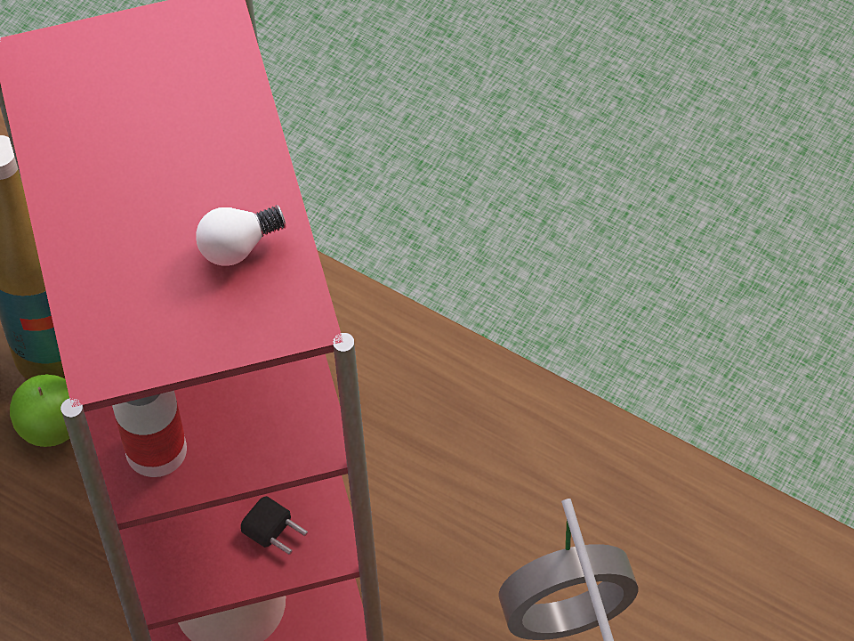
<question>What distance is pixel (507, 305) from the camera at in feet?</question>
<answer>~9.9 feet</answer>
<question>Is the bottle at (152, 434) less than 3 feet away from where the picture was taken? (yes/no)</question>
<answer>no</answer>
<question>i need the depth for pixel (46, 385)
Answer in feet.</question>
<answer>~7.0 feet</answer>
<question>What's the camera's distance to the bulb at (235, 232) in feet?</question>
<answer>~5.3 feet</answer>
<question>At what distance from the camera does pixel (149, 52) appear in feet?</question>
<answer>~5.7 feet</answer>
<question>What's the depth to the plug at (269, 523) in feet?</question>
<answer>~6.2 feet</answer>
